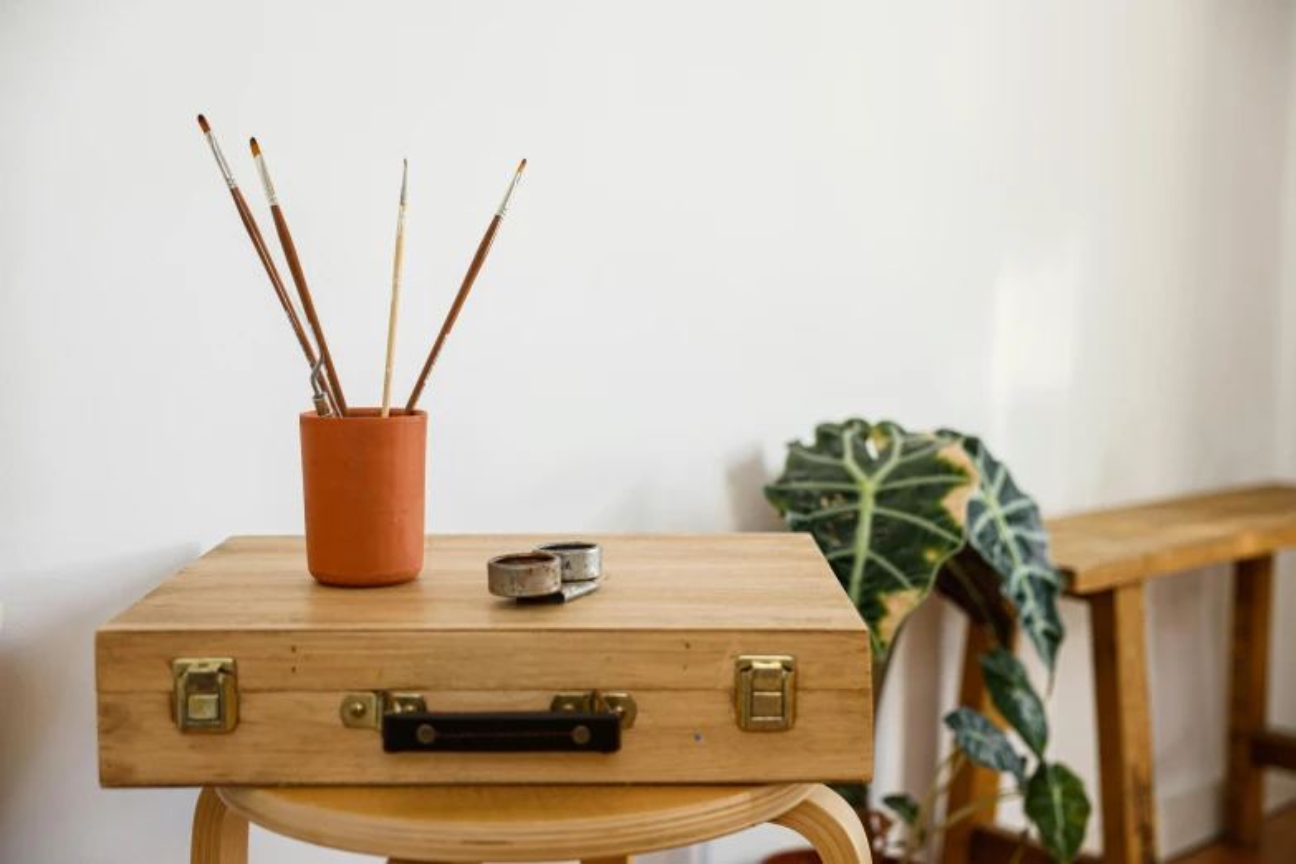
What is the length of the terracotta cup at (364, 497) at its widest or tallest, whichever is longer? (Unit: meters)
0.101 meters.

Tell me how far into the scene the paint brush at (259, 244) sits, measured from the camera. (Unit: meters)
1.081 meters.

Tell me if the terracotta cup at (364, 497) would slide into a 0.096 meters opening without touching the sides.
Yes.

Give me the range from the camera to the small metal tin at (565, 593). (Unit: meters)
1.069 meters.

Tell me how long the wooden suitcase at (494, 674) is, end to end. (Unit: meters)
0.408 meters.

